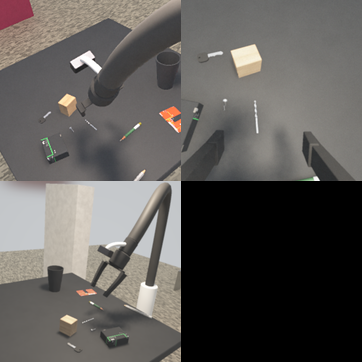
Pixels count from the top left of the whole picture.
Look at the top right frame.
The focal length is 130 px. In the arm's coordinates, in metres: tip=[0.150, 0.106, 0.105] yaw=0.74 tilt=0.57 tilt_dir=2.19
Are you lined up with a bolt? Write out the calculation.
Bolt: at (224, 104)
Going straight down, the gripper lands at: (258, 137)
Error right in the picture ≈ -0.062 m
Error up in the picture ≈ 0.052 m
Picture right, in the arm's axes = (cos(yaw), sin(yaw)) = (cos(0.74), sin(0.74)) = (0.738, 0.674)
Picture up, in the arm's axes = (-sin(yaw), cos(yaw)) = (-0.674, 0.738)
Move = error right · picture right + error up · picture up = -0.062 · (0.738, 0.674) + 0.052 · (-0.674, 0.738) = (-0.081, -0.003) m
Target = tip + move = (0.150, 0.106) + (-0.081, -0.003) = (0.069, 0.103) m
Length of the move = √((-0.081)² + (-0.003)²) = 0.081 m
Lined up (within 0.02 m)? 0.081 ≥ 0.02, so no
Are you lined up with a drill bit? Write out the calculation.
Drill bit: at (256, 118)
Going straight down, the gripper lands at: (258, 137)
Error right in the picture ≈ -0.004 m
Error up in the picture ≈ 0.031 m
Picture right, in the arm's axes = (cos(yaw), sin(yaw)) = (cos(0.74), sin(0.74)) = (0.738, 0.674)
Picture up, in the arm's axes = (-sin(yaw), cos(yaw)) = (-0.674, 0.738)
Move = error right · picture right + error up · picture up = -0.004 · (0.738, 0.674) + 0.031 · (-0.674, 0.738) = (-0.024, 0.020) m
Target = tip + move = (0.150, 0.106) + (-0.024, 0.020) = (0.126, 0.126) m
Length of the move = √((-0.024)² + 0.020²) = 0.031 m
Lined up (within 0.02 m)? 0.031 ≥ 0.02, so no
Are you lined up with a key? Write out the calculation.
Key: at (206, 56)
Going straight down, the gripper lands at: (258, 137)
Error right in the picture ≈ -0.113 m
Error up in the picture ≈ 0.151 m
Picture right, in the arm's axes = (cos(yaw), sin(yaw)) = (cos(0.74), sin(0.74)) = (0.738, 0.674)
Picture up, in the arm's axes = (-sin(yaw), cos(yaw)) = (-0.674, 0.738)
Move = error right · picture right + error up · picture up = -0.113 · (0.738, 0.674) + 0.151 · (-0.674, 0.738) = (-0.185, 0.035) m
Target = tip + move = (0.150, 0.106) + (-0.185, 0.035) = (-0.035, 0.141) m
Length of the move = √((-0.185)² + 0.035²) = 0.188 m
Lined up (within 0.02 m)? 0.188 ≥ 0.02, so no
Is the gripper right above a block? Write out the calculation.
Block: at (246, 60)
Going straight down, the gripper lands at: (258, 137)
Error right in the picture ≈ -0.026 m
Error up in the picture ≈ 0.121 m
Picture right, in the arm's axes = (cos(yaw), sin(yaw)) = (cos(0.74), sin(0.74)) = (0.738, 0.674)
Picture up, in the arm's axes = (-sin(yaw), cos(yaw)) = (-0.674, 0.738)
Move = error right · picture right + error up · picture up = -0.026 · (0.738, 0.674) + 0.121 · (-0.674, 0.738) = (-0.101, 0.072) m
Target = tip + move = (0.150, 0.106) + (-0.101, 0.072) = (0.049, 0.178) m
Length of the move = √((-0.101)² + 0.072²) = 0.124 m
Lined up (within 0.02 m)? 0.124 ≥ 0.02, so no
